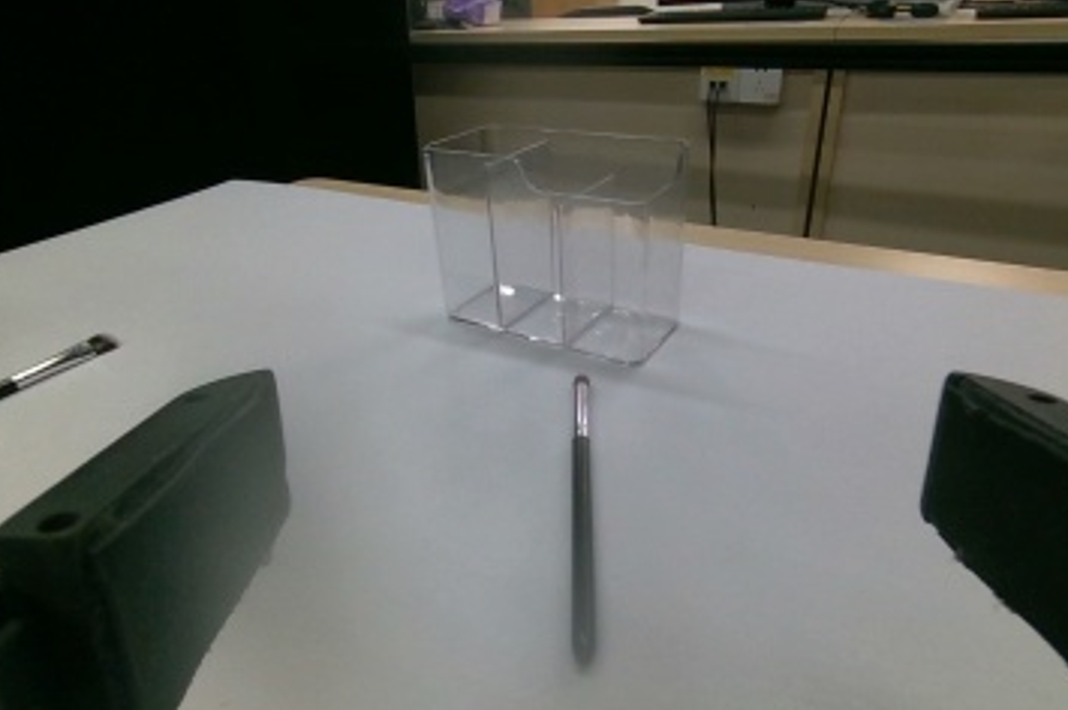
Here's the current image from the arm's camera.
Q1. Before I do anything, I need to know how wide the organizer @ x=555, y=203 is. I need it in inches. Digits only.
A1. 5.1

